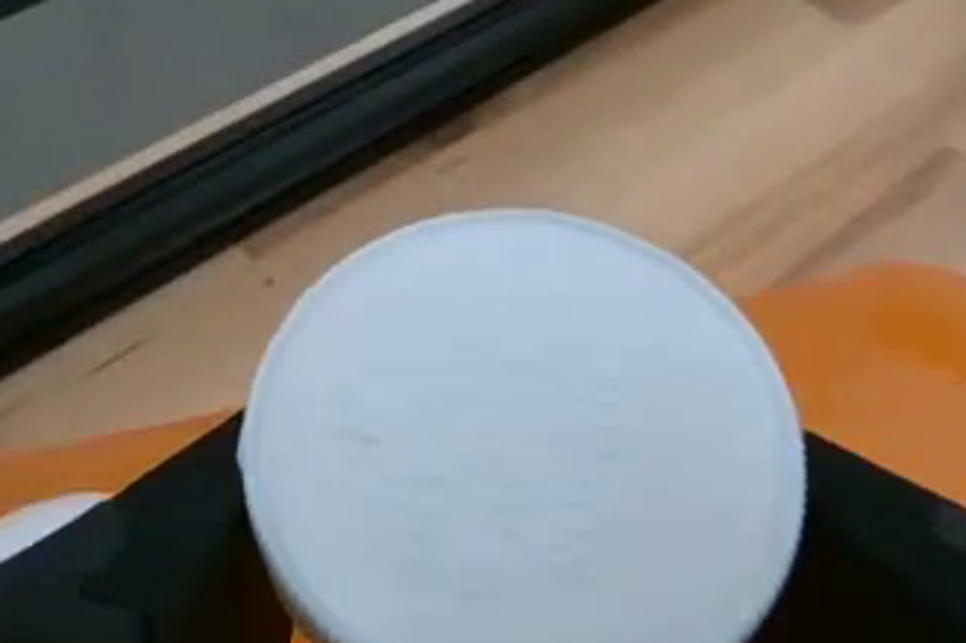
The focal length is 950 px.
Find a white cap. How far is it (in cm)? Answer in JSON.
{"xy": [521, 456], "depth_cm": 7.5}
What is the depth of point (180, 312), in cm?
23.6
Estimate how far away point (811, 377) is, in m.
0.160
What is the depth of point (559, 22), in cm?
29.1
